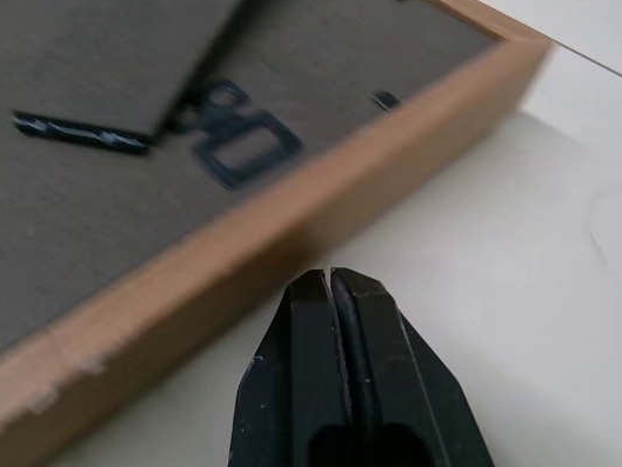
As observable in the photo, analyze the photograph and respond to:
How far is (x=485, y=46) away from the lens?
5.55 inches

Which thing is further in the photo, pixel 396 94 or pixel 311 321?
pixel 396 94

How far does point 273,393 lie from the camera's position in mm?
63

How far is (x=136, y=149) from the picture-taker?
9.9cm

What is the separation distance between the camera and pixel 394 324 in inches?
2.88

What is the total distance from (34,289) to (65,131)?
36mm

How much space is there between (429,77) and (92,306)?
0.099m

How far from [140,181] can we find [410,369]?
0.066m

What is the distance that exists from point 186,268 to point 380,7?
0.106 m

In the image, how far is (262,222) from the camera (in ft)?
0.286

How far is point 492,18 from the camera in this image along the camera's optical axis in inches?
5.83

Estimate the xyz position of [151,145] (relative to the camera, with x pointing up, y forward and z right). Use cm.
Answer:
(1.9, 10.0, -3.5)

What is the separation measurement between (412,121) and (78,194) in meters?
0.075

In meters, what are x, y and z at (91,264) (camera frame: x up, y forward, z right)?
(-0.006, 0.090, -0.044)

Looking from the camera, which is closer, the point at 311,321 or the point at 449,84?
the point at 311,321

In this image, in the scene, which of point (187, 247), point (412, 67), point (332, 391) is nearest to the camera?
point (332, 391)

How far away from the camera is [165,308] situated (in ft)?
0.269

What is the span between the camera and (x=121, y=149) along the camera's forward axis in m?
0.099

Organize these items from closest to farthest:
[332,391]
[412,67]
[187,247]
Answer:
[332,391]
[187,247]
[412,67]

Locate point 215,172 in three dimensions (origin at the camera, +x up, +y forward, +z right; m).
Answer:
(0.013, 0.098, -0.020)

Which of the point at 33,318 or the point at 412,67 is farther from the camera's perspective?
the point at 412,67

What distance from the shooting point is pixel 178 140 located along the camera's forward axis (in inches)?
4.00
